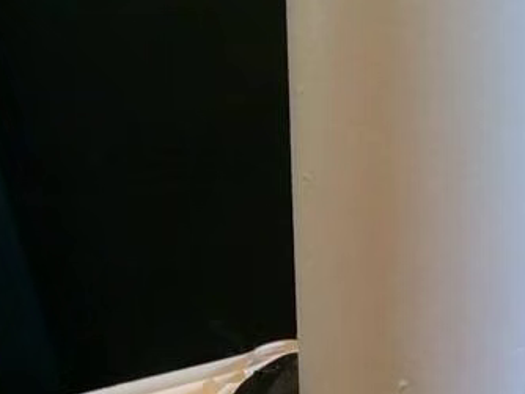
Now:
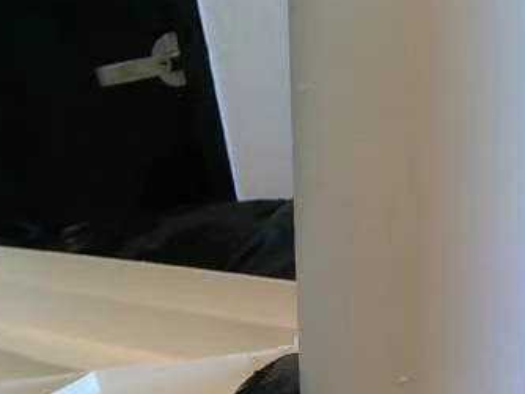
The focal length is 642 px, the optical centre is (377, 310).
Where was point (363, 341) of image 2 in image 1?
moved
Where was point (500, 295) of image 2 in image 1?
moved
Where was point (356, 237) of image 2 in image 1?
moved
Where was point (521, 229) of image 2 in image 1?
moved
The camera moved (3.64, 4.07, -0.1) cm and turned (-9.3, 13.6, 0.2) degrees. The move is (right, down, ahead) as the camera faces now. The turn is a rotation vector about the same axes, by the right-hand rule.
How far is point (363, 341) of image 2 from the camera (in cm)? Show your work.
In image 1: it moved, so can't triangulate
Depth by eye ≈ 6.2 cm
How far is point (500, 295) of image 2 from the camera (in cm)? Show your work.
In image 1: it moved, so can't triangulate
Depth by eye ≈ 5.9 cm
